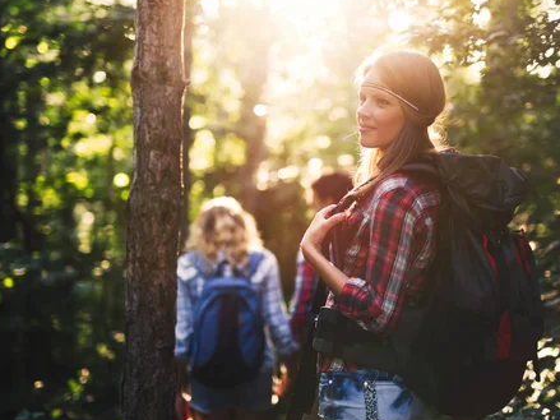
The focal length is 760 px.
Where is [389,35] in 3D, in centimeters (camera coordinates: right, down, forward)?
(84, -134, 585)

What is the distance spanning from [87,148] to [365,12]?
11.0m

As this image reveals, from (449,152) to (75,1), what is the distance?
558 cm

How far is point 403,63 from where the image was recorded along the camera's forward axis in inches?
106

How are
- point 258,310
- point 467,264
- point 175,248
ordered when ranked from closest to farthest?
1. point 467,264
2. point 175,248
3. point 258,310

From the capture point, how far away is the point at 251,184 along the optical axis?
480 inches

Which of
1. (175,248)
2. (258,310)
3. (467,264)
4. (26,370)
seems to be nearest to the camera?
(467,264)

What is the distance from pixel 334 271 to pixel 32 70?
18.1 ft

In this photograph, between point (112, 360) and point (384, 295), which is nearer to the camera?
point (384, 295)

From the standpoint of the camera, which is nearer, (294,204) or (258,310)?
(258,310)

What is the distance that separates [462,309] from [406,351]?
0.24 metres

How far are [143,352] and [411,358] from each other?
5.24ft

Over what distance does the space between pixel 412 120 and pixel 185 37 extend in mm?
5006

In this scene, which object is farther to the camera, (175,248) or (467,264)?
(175,248)

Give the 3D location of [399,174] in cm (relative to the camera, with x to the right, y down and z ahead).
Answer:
(41, -12, 259)

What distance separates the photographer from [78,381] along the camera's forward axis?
934cm

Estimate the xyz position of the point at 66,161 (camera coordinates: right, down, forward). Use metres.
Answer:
(-3.37, -0.77, 12.24)

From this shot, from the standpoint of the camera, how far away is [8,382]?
790 cm

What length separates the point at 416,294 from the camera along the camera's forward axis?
8.42ft

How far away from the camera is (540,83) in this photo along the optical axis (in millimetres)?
4887

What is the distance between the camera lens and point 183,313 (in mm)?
5246

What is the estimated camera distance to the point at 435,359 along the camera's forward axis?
2.47m

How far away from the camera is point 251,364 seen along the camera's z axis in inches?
198
